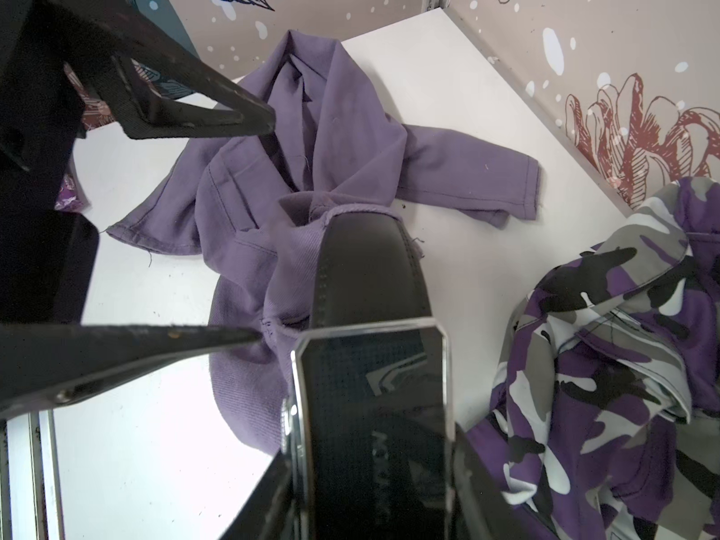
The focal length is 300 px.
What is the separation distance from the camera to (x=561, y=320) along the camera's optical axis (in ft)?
0.969

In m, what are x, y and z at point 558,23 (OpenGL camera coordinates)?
(0.287, 0.332, -0.418)

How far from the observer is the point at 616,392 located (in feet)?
0.742

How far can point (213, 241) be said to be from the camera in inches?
14.28

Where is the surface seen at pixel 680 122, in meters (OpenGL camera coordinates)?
(0.380, 0.163, -0.337)

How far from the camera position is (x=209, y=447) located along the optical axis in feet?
1.047

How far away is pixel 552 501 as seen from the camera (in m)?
0.254

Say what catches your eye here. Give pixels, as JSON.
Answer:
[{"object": "black belt", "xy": [366, 271]}]

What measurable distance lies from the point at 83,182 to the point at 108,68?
1.360 ft

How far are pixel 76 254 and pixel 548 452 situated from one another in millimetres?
344

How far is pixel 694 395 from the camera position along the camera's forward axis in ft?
0.827

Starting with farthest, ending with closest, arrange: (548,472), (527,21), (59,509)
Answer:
(527,21) → (59,509) → (548,472)

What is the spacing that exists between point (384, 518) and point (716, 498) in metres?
0.340

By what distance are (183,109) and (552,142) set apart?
48.2 cm

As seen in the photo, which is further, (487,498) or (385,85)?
(385,85)

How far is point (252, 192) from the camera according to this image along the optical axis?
0.373 m

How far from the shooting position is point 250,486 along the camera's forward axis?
305 millimetres

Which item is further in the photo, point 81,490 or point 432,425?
point 81,490
